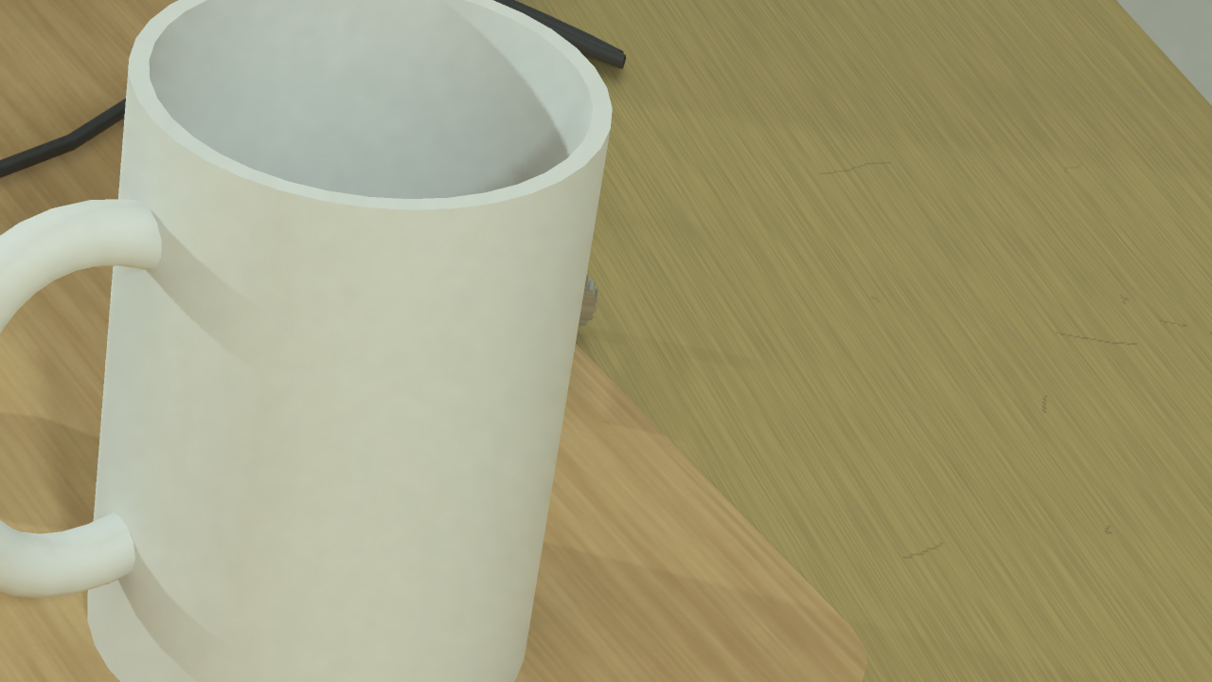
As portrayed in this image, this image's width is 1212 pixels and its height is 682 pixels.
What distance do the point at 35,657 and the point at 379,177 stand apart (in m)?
0.096

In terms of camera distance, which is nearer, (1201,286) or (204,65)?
(204,65)

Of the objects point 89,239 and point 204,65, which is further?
point 204,65

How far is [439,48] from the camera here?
564 mm

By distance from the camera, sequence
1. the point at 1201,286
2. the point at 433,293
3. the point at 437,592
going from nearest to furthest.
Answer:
the point at 433,293 < the point at 437,592 < the point at 1201,286

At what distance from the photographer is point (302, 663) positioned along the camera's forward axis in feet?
1.787

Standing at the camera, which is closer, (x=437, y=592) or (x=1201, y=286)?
(x=437, y=592)

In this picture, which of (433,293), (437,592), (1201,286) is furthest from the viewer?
(1201,286)

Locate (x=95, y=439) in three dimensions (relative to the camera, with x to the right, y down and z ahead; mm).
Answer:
(-90, 17, 619)

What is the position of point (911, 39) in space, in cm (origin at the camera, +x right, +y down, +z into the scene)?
(6.9, -6.8, 79.5)

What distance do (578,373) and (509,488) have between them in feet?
0.386

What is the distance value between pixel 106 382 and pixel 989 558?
169 millimetres

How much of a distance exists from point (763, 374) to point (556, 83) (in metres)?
0.132

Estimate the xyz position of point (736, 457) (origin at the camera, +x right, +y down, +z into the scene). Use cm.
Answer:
(2.4, 2.1, 64.4)

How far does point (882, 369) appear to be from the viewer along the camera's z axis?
67.6 centimetres

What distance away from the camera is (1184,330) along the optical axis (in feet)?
2.312

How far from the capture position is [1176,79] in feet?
2.617

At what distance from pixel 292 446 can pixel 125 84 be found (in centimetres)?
22.1

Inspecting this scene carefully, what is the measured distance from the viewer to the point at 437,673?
0.554 m

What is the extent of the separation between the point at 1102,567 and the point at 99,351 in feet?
0.611

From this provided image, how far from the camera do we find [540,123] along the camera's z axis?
557 mm

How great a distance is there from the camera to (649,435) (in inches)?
25.40

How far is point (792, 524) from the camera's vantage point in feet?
2.062
